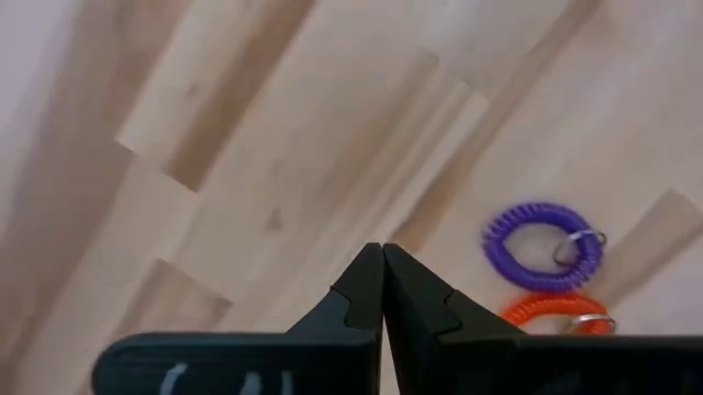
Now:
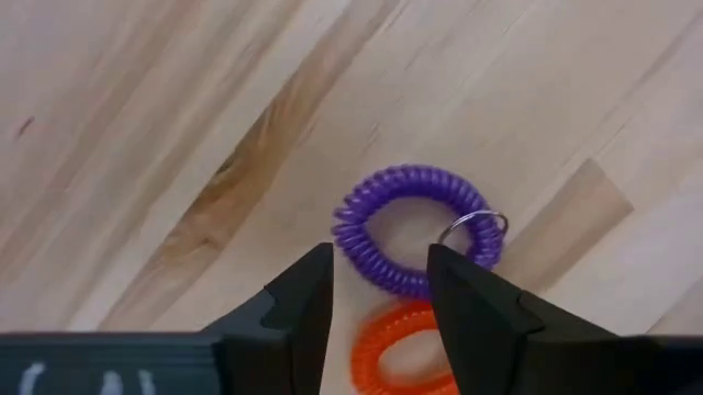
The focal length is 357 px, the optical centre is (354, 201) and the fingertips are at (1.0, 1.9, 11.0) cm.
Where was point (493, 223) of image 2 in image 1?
[595, 238]
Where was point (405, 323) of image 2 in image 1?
[533, 308]
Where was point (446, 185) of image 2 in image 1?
[559, 215]
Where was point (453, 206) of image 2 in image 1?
[565, 228]
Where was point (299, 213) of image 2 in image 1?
[458, 237]
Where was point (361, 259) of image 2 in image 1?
[503, 265]
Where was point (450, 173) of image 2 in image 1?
[562, 207]
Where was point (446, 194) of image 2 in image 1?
[560, 220]
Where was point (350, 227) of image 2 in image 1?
[493, 244]
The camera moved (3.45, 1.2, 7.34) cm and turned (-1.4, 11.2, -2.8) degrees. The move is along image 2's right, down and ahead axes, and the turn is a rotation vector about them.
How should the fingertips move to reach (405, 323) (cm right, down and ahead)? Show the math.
In image 1: (533, 308)
Lens distortion: small
Without the rotation = (533, 308) rotated by (1.4, -11.2, 2.8) degrees = (447, 298)
Parallax in x = 447 - 405 = 42 px
Pixels from centre = 447 - 354 = 93 px
Depth = (focal length * move right - pixels from centre * move ahead) / parallax = (357 * 3.45 - 93 * 7.34) / 42 = (1231.65 - 682.62) / 42 = 549.03 / 42 = 13.1 cm
Right of the camera = (x - centre x) * depth / focal length = (405 - 354) * 13.1 / 357 = 1.9 cm
Down from the camera = (y - centre y) * depth / focal length = (323 - 201) * 13.1 / 357 = 4.5 cm
From the fingertips = (right, down, depth) - fingertips = (1.9, 4.5, 13.1) - (1.0, 1.9, 11.0) = (0.9, 2.6, 2.1) cm
Between the fingers? no
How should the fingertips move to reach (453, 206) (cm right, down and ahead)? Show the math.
In image 1: (565, 228)
Lens distortion: small, but the parallax is too slight for a reliable depth
Estimated depth: about 11.8 cm
Right of the camera = (x - centre x) * depth / focal length = (453 - 354) * 11.8 / 357 = 3.3 cm
Down from the camera = (y - centre y) * depth / focal length = (206 - 201) * 11.8 / 357 = 0.2 cm
From the fingertips = (right, down, depth) - fingertips = (3.3, 0.2, 11.8) - (1.0, 1.9, 11.0) = (2.3, -1.7, 0.8) cm
Between the fingers? maybe
